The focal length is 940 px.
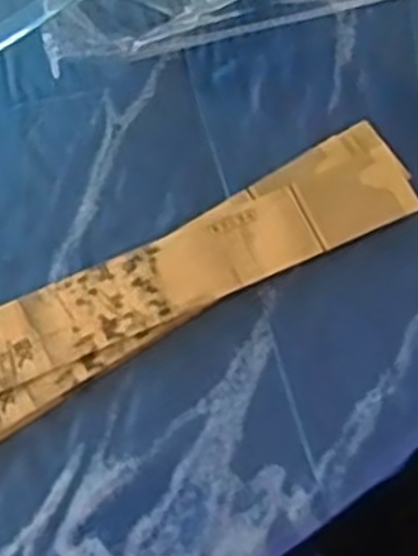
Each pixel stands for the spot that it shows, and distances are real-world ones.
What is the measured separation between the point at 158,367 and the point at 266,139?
0.108 m

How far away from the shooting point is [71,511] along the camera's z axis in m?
0.357

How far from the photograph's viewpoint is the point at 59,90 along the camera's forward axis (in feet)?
1.300

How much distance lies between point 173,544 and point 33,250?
12.1 centimetres

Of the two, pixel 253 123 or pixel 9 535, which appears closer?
pixel 9 535

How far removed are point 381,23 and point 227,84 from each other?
0.255ft

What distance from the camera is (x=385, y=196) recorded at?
38.8 cm

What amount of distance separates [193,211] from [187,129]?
3.7 cm

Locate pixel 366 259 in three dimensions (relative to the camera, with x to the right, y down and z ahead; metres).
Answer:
(0.062, -0.008, 0.390)

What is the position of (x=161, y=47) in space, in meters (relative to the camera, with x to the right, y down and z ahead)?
(-0.020, -0.101, 0.403)

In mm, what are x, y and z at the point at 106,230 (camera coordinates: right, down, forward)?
(-42, -19, 384)

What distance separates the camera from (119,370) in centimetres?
36.9

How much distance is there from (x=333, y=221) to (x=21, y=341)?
0.132 meters

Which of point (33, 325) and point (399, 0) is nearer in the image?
point (33, 325)

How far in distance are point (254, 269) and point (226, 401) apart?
0.051m

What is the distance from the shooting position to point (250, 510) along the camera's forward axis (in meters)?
0.366

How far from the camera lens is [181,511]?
0.363 metres

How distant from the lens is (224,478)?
368mm

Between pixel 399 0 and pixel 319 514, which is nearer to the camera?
pixel 319 514

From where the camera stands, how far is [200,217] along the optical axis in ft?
1.251

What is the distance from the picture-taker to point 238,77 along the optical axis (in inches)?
16.06
